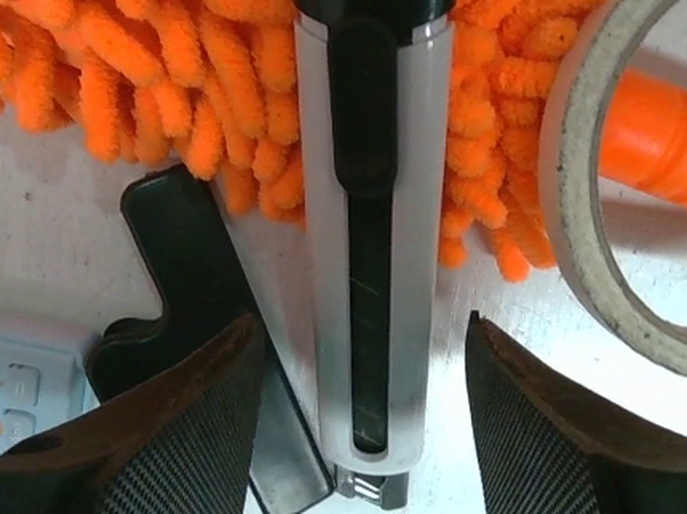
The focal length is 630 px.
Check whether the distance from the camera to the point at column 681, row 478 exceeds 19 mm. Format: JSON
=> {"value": true}
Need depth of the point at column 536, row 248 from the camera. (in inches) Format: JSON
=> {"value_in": 5.4}
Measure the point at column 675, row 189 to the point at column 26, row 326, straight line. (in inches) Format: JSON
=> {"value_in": 6.2}
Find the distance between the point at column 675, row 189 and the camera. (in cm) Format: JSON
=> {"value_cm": 13.2}
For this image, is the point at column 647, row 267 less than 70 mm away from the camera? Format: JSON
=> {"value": false}
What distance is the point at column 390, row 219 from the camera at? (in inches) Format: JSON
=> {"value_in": 4.8}
